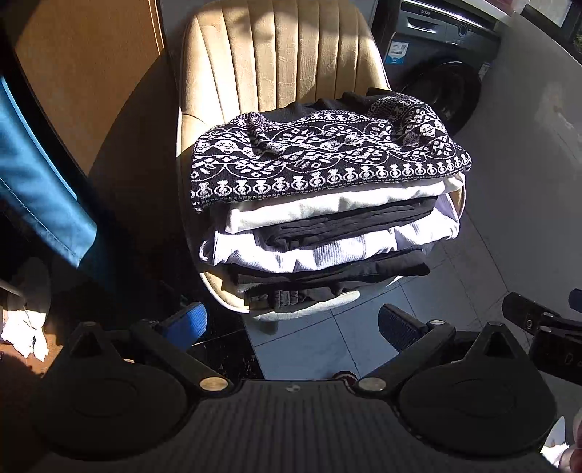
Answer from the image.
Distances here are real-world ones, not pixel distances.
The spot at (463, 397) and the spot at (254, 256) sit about 32 centimeters from each other.
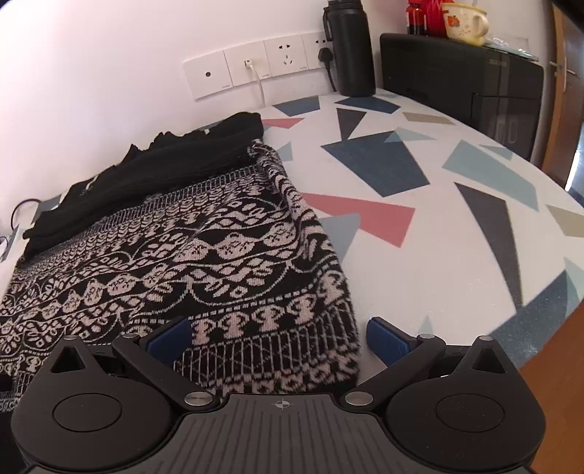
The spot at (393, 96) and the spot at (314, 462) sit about 61 centimeters from each other.
